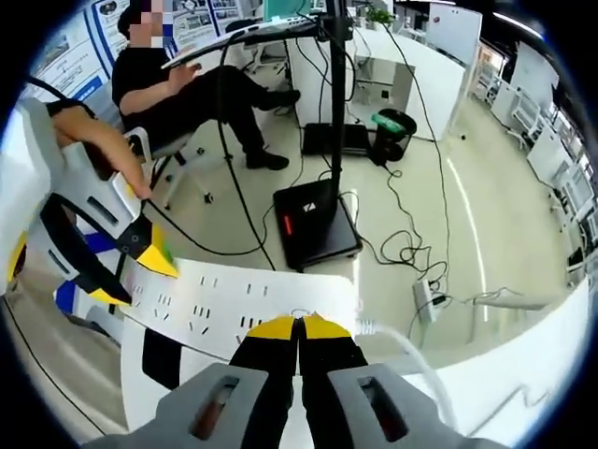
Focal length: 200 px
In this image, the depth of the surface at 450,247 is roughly 868mm.
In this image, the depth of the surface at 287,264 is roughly 943mm.
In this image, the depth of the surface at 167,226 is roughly 1124mm.
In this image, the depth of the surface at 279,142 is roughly 1365mm.
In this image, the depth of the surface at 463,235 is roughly 885mm.
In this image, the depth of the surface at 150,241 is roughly 103mm.
